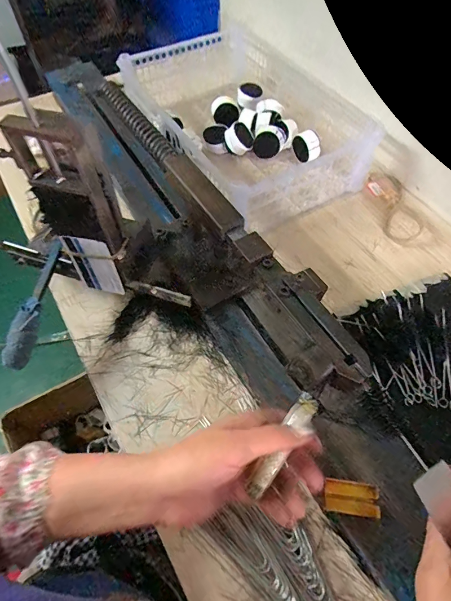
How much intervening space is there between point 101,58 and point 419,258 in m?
2.087

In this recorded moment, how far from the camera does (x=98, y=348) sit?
473 mm

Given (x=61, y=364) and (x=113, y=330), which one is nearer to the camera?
(x=113, y=330)

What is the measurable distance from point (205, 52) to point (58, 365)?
42.37 inches

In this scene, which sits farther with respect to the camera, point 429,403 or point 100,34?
point 100,34

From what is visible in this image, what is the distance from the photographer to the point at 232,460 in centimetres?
26.5

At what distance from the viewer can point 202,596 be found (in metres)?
0.340

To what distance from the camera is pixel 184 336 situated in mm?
481

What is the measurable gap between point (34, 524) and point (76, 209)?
275 mm

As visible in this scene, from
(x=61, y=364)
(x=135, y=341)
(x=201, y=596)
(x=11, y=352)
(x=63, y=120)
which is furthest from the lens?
(x=61, y=364)

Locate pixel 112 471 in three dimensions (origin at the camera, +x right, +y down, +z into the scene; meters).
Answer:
(-0.085, 0.129, 0.270)

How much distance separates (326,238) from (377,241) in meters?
0.084

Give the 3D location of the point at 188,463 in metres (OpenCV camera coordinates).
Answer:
(-0.027, 0.120, 0.264)

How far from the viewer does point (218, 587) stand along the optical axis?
344 millimetres

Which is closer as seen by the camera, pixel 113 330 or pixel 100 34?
pixel 113 330

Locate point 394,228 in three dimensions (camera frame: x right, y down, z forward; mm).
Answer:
(270, -116, 573)

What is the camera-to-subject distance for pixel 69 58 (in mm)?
1803

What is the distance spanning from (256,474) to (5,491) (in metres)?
0.189

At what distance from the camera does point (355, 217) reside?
0.584 meters

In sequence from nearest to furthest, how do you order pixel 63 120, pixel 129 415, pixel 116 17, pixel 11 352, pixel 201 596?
pixel 63 120 → pixel 201 596 → pixel 11 352 → pixel 129 415 → pixel 116 17

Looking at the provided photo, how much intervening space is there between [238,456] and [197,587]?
180 mm

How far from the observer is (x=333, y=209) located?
0.592 metres

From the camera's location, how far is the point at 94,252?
381 mm
